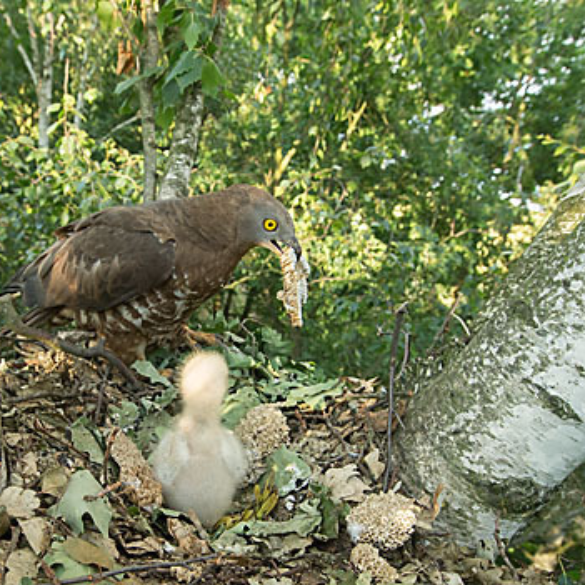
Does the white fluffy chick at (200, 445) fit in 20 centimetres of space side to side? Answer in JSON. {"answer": true}
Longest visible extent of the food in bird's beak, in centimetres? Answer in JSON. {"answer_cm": 10.4}
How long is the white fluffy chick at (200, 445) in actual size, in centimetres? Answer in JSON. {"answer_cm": 17.3}
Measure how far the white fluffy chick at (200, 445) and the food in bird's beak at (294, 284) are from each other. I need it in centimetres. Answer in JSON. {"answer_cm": 27.9}
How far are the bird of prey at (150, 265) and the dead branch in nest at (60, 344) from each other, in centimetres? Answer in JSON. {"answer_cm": 22.6}
